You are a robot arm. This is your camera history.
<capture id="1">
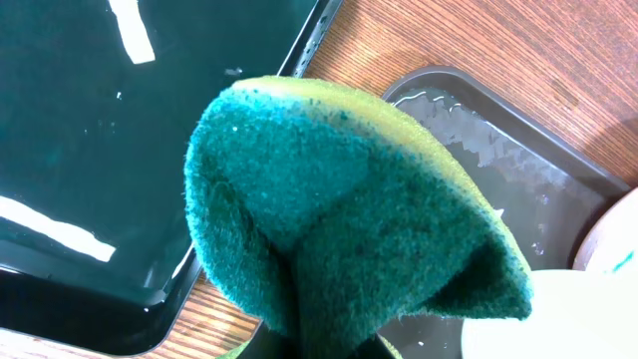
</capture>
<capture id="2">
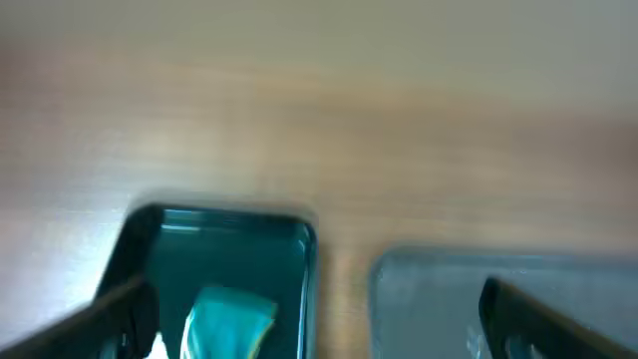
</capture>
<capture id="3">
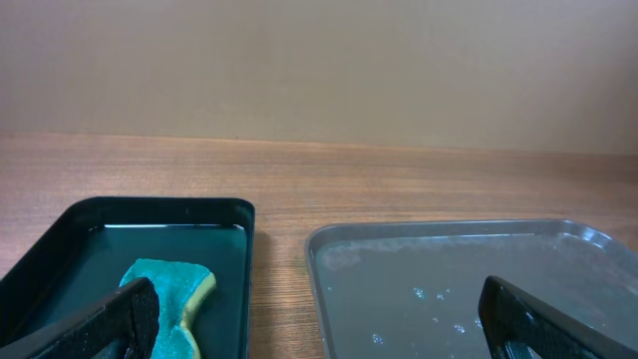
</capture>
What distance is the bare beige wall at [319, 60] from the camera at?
About 554 millimeters
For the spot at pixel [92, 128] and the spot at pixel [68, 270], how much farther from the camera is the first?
About 257 millimeters
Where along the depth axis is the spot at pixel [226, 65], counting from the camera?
About 536 millimeters
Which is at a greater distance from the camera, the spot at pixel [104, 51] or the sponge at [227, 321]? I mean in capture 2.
The spot at pixel [104, 51]
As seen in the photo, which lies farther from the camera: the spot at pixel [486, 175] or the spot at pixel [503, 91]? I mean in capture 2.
The spot at pixel [503, 91]
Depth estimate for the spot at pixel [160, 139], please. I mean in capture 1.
About 199 millimeters
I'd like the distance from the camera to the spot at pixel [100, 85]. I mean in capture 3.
About 524 millimeters
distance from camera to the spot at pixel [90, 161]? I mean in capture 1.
About 195 millimeters
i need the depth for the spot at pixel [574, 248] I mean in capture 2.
About 390 millimeters
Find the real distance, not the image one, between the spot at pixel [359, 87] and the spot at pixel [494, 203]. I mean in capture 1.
About 150 millimeters
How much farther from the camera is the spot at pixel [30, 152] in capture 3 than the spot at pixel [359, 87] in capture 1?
269 millimeters
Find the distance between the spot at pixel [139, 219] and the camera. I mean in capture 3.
About 356 millimeters
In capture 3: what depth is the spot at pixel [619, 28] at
About 603 millimeters
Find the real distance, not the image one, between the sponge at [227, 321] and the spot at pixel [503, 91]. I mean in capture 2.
About 533 millimeters
